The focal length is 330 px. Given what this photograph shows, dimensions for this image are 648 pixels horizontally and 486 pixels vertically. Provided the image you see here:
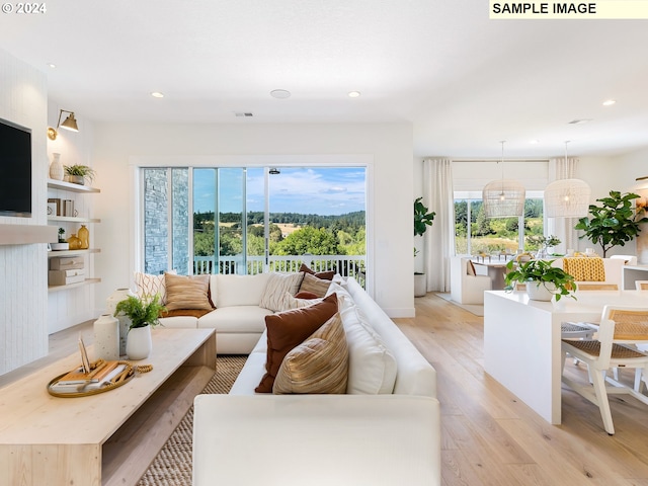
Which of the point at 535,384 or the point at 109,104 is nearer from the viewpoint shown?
the point at 535,384

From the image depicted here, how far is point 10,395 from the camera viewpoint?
1653 mm

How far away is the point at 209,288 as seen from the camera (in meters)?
3.73

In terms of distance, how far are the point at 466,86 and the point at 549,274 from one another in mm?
2354

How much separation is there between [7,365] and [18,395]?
1988 mm

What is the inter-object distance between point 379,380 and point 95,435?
1138 millimetres

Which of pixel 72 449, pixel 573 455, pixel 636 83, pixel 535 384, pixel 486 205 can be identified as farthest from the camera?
pixel 486 205

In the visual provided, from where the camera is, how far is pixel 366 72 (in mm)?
3320

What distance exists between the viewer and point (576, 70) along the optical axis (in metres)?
3.27

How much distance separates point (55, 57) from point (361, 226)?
13.8 feet

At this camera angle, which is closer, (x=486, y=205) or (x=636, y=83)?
(x=636, y=83)

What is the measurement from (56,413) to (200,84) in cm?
325

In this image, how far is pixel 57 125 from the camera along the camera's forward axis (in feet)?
13.9

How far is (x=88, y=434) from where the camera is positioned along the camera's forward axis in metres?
1.32

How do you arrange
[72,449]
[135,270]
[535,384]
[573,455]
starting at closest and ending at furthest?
[72,449] → [573,455] → [535,384] → [135,270]

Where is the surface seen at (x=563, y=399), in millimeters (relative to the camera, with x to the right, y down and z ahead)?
(1738, 1135, 2424)

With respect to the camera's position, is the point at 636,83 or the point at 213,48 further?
the point at 636,83

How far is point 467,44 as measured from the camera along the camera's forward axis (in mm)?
2811

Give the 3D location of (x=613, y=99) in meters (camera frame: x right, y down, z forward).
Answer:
(3.48, -1.72, 4.02)

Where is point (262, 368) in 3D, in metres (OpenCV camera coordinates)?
(-0.33, 0.67, 1.80)

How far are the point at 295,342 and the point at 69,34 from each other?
312 cm

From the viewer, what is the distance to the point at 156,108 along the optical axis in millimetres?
4301

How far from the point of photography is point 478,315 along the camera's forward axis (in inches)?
198
